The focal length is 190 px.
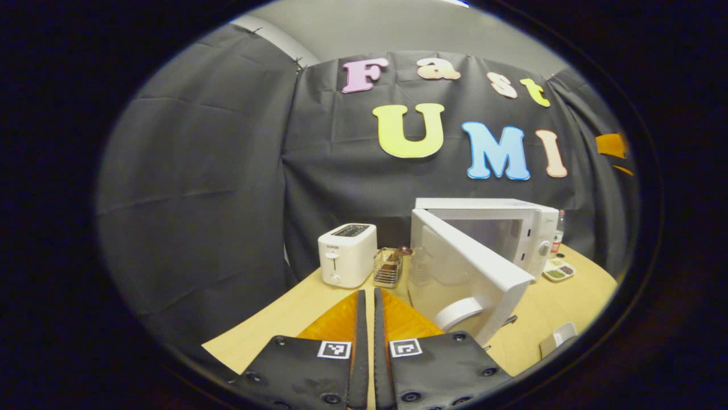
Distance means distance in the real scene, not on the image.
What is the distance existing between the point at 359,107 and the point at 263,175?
624mm

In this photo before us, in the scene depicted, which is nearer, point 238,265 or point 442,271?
point 442,271

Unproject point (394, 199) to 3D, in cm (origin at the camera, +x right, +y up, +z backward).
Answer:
(13.1, 4.4, -81.5)

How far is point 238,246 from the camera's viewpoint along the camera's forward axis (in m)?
0.62

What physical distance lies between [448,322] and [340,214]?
2.600 feet

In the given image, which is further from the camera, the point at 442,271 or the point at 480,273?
the point at 442,271

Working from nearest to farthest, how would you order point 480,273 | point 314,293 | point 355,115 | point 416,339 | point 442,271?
point 416,339 < point 480,273 < point 442,271 < point 314,293 < point 355,115

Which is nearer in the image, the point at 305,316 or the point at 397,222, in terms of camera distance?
the point at 305,316

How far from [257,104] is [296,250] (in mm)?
930

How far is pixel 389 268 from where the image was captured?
1.724 feet

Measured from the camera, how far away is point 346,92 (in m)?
0.85

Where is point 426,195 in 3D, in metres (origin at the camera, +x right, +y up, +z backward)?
(0.277, 0.068, -0.795)

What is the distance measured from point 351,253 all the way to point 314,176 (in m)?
0.52

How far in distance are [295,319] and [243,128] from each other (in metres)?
0.85

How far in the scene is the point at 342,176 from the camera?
2.774ft

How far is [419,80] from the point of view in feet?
2.44

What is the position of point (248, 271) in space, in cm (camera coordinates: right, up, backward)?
(-53.5, -33.2, -66.2)

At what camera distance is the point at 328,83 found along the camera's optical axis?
2.809 ft

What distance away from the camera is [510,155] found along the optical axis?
0.66 meters

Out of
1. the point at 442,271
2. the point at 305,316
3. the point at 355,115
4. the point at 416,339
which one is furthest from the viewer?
the point at 355,115

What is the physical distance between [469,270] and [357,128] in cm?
86.7

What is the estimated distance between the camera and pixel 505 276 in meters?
0.09

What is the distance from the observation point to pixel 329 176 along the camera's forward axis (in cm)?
85.0
